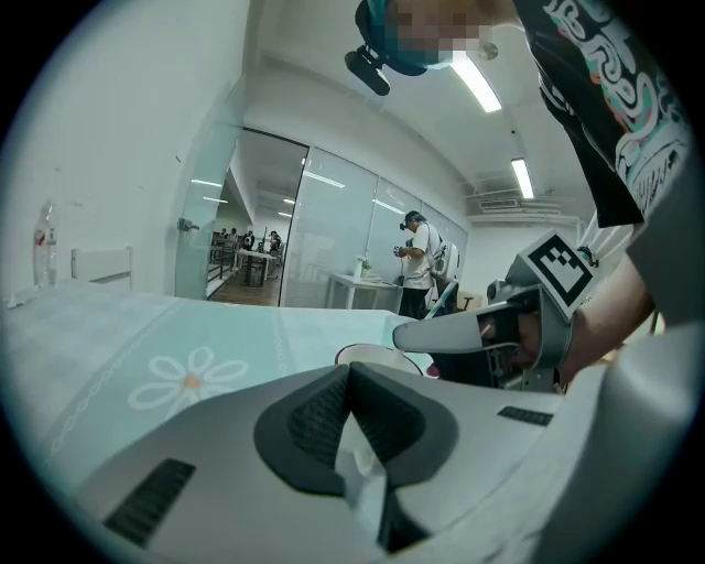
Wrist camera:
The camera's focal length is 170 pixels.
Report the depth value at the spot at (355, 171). 2.06 m.
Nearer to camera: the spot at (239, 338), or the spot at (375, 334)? The spot at (239, 338).
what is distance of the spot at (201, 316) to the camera 0.29 m.
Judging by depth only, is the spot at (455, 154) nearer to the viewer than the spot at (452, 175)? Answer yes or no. Yes.
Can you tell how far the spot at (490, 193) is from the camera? 2.82 m.
